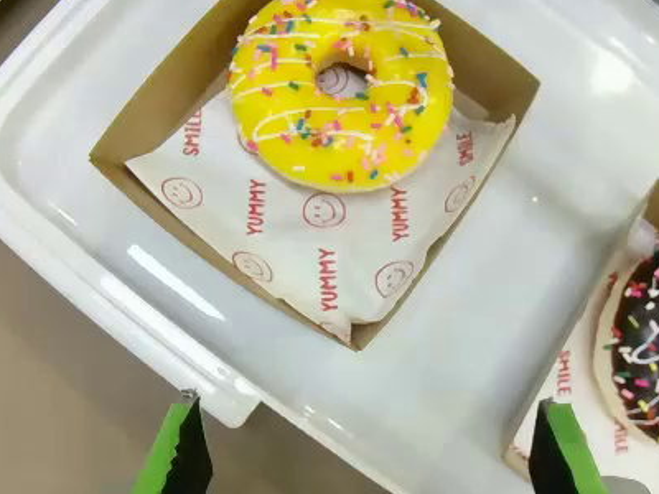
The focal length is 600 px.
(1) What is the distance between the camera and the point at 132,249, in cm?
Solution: Approx. 23.4 cm
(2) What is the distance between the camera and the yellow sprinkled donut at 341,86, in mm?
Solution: Approx. 249 mm
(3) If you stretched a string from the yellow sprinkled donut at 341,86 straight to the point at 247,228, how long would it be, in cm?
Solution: Approx. 7.2 cm
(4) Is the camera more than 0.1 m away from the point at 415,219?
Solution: Yes
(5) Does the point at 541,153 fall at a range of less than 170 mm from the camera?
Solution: No
